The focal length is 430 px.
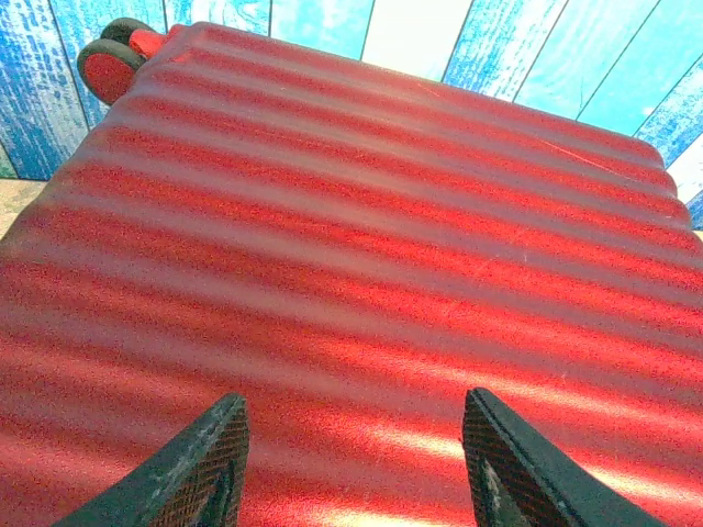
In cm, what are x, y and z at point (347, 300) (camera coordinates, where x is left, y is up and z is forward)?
(0.3, -1.7, 19.8)

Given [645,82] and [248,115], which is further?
[645,82]

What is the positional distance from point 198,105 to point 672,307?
0.972 ft

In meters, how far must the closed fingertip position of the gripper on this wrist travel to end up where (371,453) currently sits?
0.077

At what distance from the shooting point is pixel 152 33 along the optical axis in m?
0.320

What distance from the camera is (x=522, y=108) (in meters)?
0.323

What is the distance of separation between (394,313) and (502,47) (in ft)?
1.257

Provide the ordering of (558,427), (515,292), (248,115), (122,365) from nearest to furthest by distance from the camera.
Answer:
(122,365) < (558,427) < (515,292) < (248,115)

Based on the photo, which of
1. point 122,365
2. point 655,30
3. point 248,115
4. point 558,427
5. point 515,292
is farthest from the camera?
point 655,30

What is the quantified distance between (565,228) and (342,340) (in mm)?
159

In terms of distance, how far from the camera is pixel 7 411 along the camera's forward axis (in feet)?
0.479

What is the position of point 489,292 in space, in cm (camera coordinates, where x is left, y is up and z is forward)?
(-6.9, -1.4, 21.7)

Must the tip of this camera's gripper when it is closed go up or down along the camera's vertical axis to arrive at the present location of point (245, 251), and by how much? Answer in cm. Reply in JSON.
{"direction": "up", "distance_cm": 3.9}

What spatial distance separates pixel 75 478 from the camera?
139 mm

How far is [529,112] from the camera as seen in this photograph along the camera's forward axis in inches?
12.68

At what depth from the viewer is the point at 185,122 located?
0.798 feet

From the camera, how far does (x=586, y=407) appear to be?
19.1 centimetres

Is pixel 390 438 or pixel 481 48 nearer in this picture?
pixel 390 438

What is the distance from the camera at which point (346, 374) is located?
177 mm

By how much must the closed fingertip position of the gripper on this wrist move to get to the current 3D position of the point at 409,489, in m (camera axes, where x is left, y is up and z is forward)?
(-0.020, -0.050, 0.062)

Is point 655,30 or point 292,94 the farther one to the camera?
point 655,30

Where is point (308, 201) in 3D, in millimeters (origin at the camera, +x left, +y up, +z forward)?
(24, 33, 227)

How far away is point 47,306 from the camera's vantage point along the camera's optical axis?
169 millimetres

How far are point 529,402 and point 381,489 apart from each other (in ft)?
0.253

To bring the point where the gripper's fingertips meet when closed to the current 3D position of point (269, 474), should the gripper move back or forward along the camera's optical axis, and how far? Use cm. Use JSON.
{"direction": "forward", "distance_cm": 5.5}

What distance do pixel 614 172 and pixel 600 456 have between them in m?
0.207

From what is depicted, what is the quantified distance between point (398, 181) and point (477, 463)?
0.189 metres
